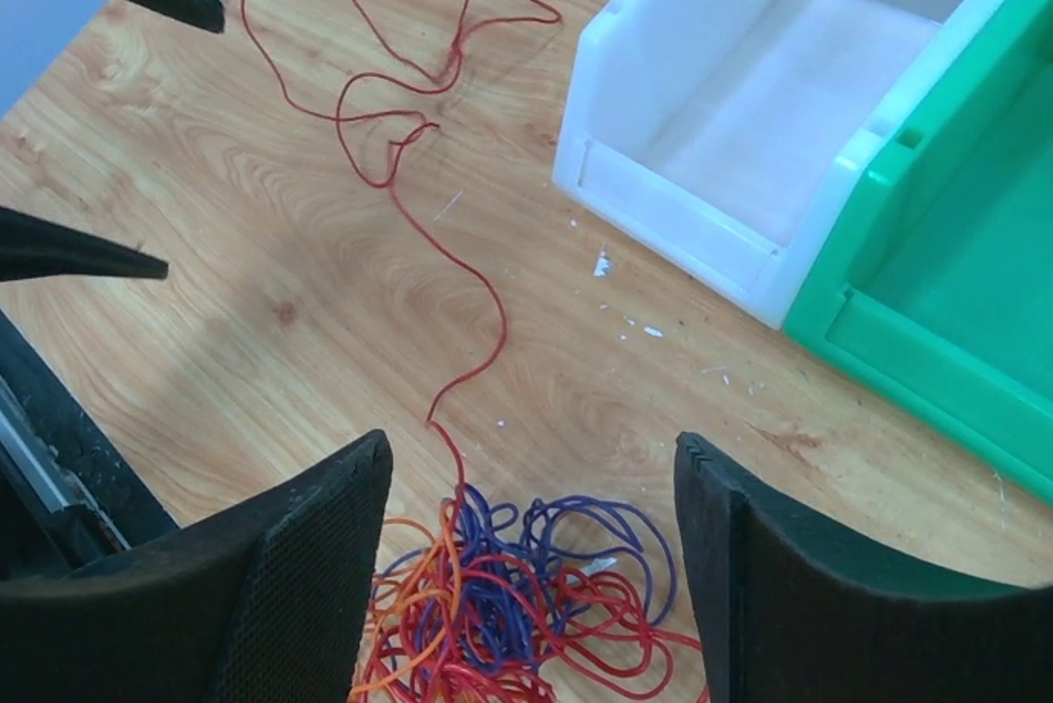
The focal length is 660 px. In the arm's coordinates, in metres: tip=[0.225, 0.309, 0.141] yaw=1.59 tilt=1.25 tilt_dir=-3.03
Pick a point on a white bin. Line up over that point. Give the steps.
White bin: pixel (740, 100)
Going straight down, the gripper lands at: (635, 525)
Error right in the picture ≈ 0.061 m
Error up in the picture ≈ 0.195 m
Picture right, in the arm's axes = (cos(yaw), sin(yaw)) = (cos(1.59), sin(1.59)) = (-0.019, 1.000)
Picture up, in the arm's axes = (-sin(yaw), cos(yaw)) = (-1.000, -0.019)
Move = error right · picture right + error up · picture up = 0.061 · (-0.019, 1.000) + 0.195 · (-1.000, -0.019) = (-0.196, 0.057) m
New position = tip + move = (0.225, 0.309) + (-0.196, 0.057) = (0.029, 0.366) m
Distance to move = √((-0.196)² + 0.057²) = 0.204 m
Lined up to begin with (within 0.02 m)? 0.204 ≥ 0.02, so no
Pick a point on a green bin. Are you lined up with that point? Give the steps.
Green bin: pixel (1006, 297)
Going straight down, the gripper lands at: (635, 525)
Error right in the picture ≈ 0.150 m
Error up in the picture ≈ 0.079 m
Picture right, in the arm's axes = (cos(yaw), sin(yaw)) = (cos(1.59), sin(1.59)) = (-0.019, 1.000)
Picture up, in the arm's axes = (-sin(yaw), cos(yaw)) = (-1.000, -0.019)
Move = error right · picture right + error up · picture up = 0.150 · (-0.019, 1.000) + 0.079 · (-1.000, -0.019) = (-0.082, 0.148) m
New position = tip + move = (0.225, 0.309) + (-0.082, 0.148) = (0.143, 0.457) m
Distance to move = √((-0.082)² + 0.148²) = 0.169 m
Lined up (within 0.02 m)? 0.169 ≥ 0.02, so no
